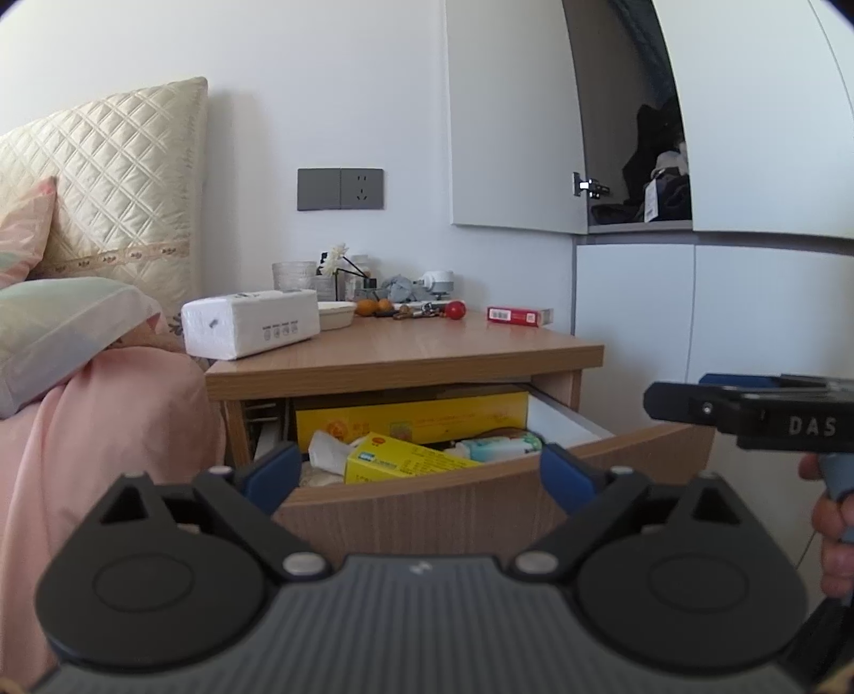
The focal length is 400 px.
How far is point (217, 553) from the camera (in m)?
0.057
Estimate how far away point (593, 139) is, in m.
0.835
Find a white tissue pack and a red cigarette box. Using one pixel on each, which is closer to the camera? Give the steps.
White tissue pack: at (244, 324), depth ≈ 34.6 cm
Red cigarette box: at (499, 314), depth ≈ 56.8 cm
Comparison: 34.6 < 56.8
Closer to the camera: white tissue pack
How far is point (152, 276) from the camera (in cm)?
52.4
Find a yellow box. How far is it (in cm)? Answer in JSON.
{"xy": [446, 413], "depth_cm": 43.5}
